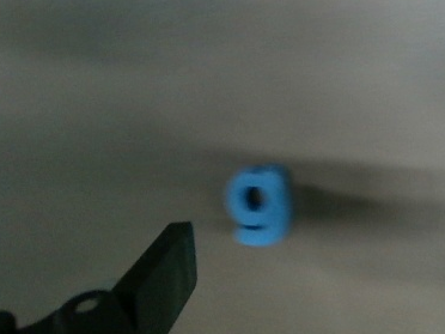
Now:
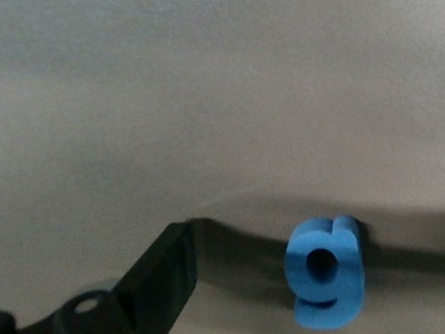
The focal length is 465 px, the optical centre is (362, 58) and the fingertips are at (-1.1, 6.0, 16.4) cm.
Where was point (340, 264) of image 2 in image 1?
[268, 197]
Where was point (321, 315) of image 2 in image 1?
[253, 235]
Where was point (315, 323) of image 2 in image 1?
[249, 241]
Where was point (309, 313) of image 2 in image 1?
[245, 233]
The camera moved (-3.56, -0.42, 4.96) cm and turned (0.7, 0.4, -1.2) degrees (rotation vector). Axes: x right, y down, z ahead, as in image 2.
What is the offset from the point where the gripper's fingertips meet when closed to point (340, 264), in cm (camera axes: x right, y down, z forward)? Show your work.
Match in image 1: (268, 197)
Lens distortion: small
Corrected for the turn = (268, 197) rotated by (-0.7, -0.4, 1.2) degrees = (261, 201)
Parallax in x = 261 - 340 = -79 px
Pixels from centre = 261 - 362 = -101 px
Depth = (focal length × move right - pixels from centre × move ahead) / parallax = (465 × (-3.56) - (-101) × 4.96) / (-79) = (-1655.4 - (-500.96)) / (-79) = -1154.44 / (-79) = 14.6 cm
Right of the camera = (x - centre x) × depth / focal length = (340 - 362) × 14.6 / 465 = -0.7 cm
Down from the camera = (y - centre y) × depth / focal length = (264 - 58) × 14.6 / 465 = 6.5 cm
Offset = (right, down, depth) - fingertips = (-0.7, 6.5, 14.6) - (-1.1, 6.0, 16.4) = (0.4, 0.5, -1.8) cm
Between the fingers? yes
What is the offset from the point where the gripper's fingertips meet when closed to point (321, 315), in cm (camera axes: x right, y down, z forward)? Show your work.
Match in image 1: (253, 235)
Lens distortion: small
Corrected for the turn = (253, 235) rotated by (-0.7, -0.4, 1.2) degrees = (245, 239)
Parallax in x = 245 - 321 = -76 px
Pixels from centre = 245 - 362 = -117 px
Depth = (focal length × move right - pixels from centre × move ahead) / parallax = (465 × (-3.56) - (-117) × 4.96) / (-76) = (-1655.4 - (-580.32)) / (-76) = -1075.08 / (-76) = 14.1 cm
Right of the camera = (x - centre x) × depth / focal length = (321 - 362) × 14.1 / 465 = -1.2 cm
Down from the camera = (y - centre y) × depth / focal length = (315 - 58) × 14.1 / 465 = 7.8 cm
Offset = (right, down, depth) - fingertips = (-1.2, 7.8, 14.1) - (-1.1, 6.0, 16.4) = (-0.1, 1.8, -2.3) cm
Between the fingers? maybe
